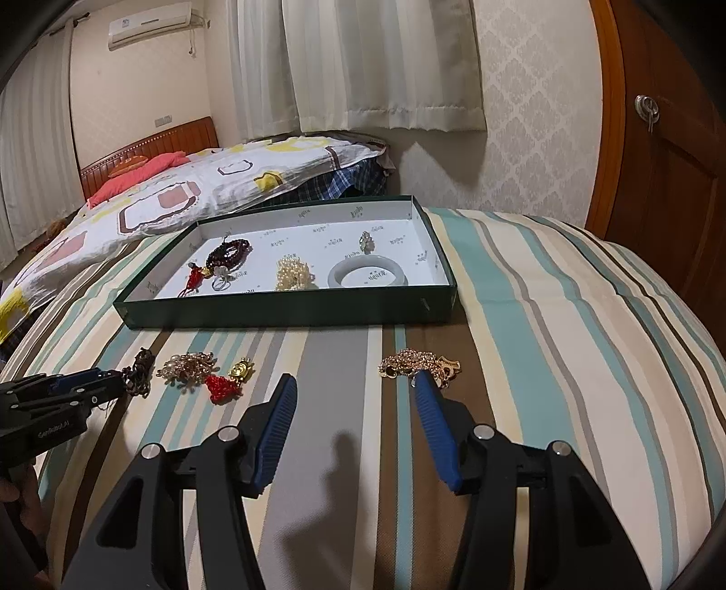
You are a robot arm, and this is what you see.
Would you say the spot at (388, 292) or the spot at (375, 280) is farther from the camera? Return JSON. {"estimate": "spot at (375, 280)"}
am i right that the spot at (380, 277) is further from camera than the spot at (331, 356)
Return JSON. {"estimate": true}
between the spot at (216, 179) and the spot at (307, 350) which is further from camera
Return JSON. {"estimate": "spot at (216, 179)"}
What's the distance from my viewpoint to the spot at (540, 443) in centimetres? No need to be exact. Return JSON. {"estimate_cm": 12}
